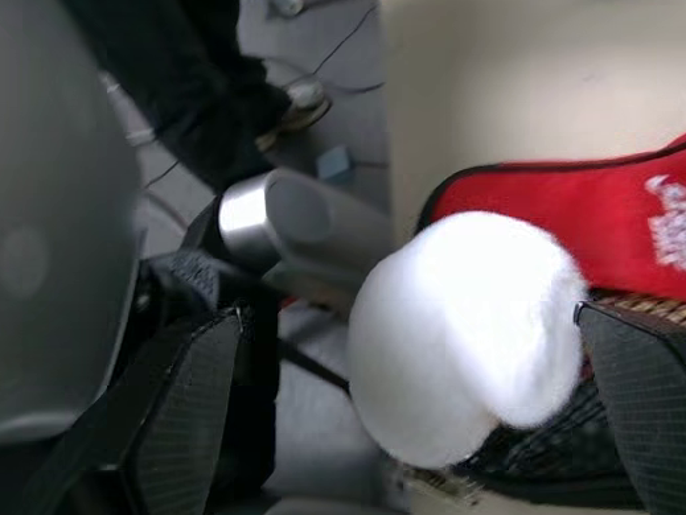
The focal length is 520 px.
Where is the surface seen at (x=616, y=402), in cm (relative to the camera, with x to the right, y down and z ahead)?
(4.7, 2.5, 8.8)

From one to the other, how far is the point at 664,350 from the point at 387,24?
24.9 cm

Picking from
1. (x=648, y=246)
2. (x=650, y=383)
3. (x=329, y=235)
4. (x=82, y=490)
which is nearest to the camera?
(x=82, y=490)

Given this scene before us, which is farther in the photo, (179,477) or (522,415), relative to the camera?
(522,415)

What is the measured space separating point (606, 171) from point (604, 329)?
10.3 centimetres

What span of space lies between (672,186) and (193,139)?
85.3cm

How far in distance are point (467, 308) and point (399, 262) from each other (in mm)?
23

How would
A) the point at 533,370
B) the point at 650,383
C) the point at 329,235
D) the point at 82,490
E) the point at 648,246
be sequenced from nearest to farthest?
the point at 82,490
the point at 650,383
the point at 533,370
the point at 648,246
the point at 329,235

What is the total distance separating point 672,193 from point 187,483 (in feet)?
0.547

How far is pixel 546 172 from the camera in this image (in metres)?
0.183

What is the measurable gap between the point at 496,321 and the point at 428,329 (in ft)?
0.051

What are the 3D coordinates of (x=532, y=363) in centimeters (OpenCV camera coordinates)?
(4.0, 2.2, 10.8)

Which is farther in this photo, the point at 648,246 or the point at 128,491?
the point at 648,246

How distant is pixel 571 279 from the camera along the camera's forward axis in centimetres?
11.8

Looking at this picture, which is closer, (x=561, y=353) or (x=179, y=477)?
(x=179, y=477)

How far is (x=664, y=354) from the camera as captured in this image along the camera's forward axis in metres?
0.072

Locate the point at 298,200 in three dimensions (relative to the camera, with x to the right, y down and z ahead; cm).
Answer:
(-3.5, -4.5, 41.1)

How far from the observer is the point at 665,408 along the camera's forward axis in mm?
73

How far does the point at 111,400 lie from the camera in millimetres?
67

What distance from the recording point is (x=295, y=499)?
0.305 m

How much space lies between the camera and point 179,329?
84mm

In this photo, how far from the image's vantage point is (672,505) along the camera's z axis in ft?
0.234

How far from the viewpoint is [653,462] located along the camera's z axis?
0.249 feet
